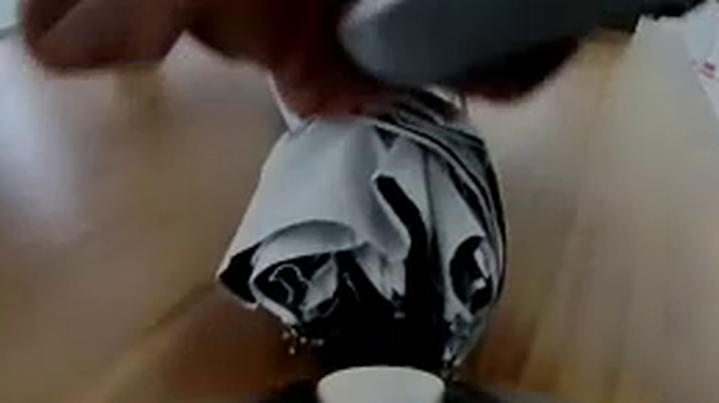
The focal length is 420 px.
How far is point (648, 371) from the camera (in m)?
0.136
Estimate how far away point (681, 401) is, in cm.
12.5
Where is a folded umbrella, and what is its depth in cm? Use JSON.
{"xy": [370, 232], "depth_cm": 8.3}
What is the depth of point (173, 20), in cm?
9.8
